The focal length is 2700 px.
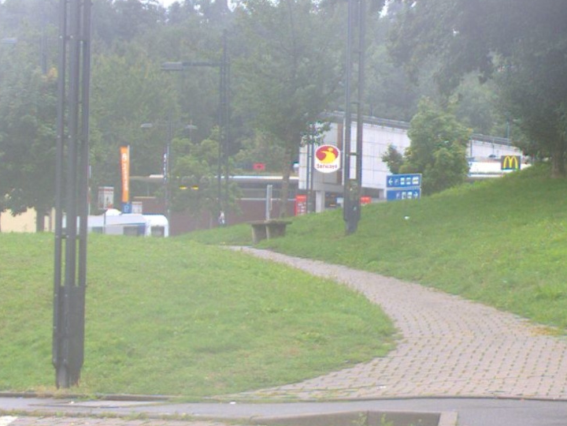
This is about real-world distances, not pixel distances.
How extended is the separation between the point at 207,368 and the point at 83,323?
1493mm

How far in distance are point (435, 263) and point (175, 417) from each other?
18.3 meters

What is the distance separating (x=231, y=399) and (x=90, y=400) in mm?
1361

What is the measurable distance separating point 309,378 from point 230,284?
15.8 feet

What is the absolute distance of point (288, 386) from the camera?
2287 centimetres

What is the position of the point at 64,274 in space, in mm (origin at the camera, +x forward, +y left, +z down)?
(28638, 2327, 649)

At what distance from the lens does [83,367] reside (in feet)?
76.1

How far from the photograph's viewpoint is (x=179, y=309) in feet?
86.7

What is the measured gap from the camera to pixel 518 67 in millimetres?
56694

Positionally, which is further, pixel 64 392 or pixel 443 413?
pixel 64 392

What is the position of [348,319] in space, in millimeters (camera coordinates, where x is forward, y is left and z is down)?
(26434, -637, 1029)

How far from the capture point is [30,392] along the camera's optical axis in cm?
2314

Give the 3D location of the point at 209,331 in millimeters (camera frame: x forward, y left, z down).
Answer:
(25571, 703, 1120)

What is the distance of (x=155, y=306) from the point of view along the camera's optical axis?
26.9m

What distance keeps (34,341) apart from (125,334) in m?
1.04

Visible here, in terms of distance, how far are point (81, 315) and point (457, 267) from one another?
14205mm

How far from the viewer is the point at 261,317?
26.1 meters

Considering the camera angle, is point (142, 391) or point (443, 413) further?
point (142, 391)

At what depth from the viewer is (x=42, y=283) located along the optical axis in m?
28.3

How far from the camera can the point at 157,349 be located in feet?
82.4
